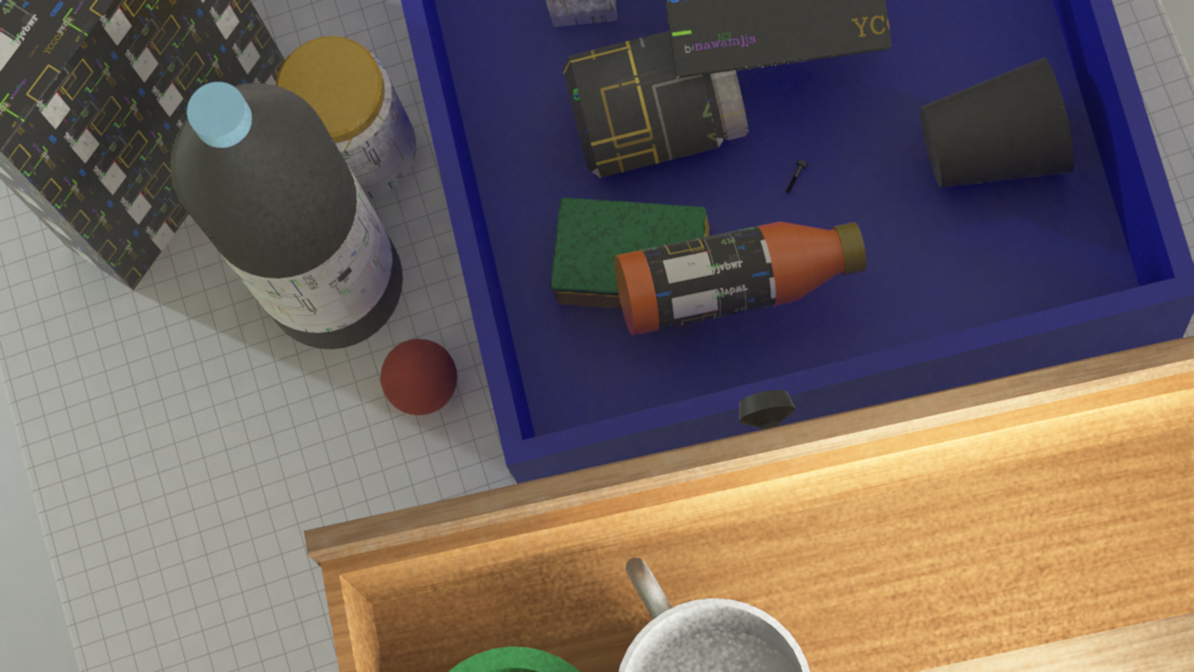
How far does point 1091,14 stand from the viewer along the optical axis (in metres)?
1.531

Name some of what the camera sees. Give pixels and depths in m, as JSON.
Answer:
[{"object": "cup", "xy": [999, 130], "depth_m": 1.564}, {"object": "ball", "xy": [419, 377], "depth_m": 1.581}]

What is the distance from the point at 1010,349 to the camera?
149.5 cm

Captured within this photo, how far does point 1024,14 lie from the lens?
1.649 m

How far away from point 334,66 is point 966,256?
0.399m

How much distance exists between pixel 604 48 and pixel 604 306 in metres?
0.157

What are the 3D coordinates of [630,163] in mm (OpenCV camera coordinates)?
(20, -105, 1604)

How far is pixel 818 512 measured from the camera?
1323mm

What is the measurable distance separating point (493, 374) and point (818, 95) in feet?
0.987

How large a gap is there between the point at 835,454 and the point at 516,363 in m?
0.394

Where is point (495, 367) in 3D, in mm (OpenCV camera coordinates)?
(-58, 18, 1501)

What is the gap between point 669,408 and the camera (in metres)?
1.485

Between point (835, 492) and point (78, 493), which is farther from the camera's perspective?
point (78, 493)

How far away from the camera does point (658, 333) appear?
1.618 m

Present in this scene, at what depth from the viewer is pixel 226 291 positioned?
1656 millimetres

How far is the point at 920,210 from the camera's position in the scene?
162.3 cm

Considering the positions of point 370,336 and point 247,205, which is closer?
point 247,205

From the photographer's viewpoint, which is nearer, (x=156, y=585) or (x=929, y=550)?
(x=929, y=550)
